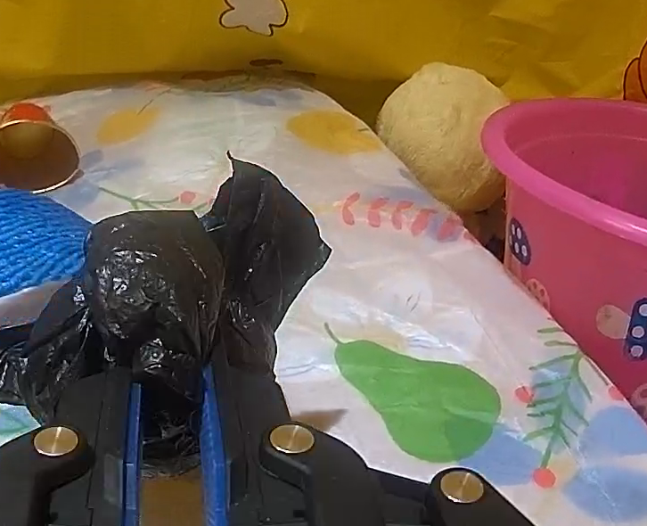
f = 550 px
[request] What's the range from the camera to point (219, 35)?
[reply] approx. 46.2 cm
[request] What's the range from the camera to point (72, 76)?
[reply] approx. 48.8 cm
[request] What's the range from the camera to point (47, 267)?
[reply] approx. 22.7 cm
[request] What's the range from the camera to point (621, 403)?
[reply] approx. 22.9 cm
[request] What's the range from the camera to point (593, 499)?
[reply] approx. 19.2 cm
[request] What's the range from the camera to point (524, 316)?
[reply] approx. 27.6 cm
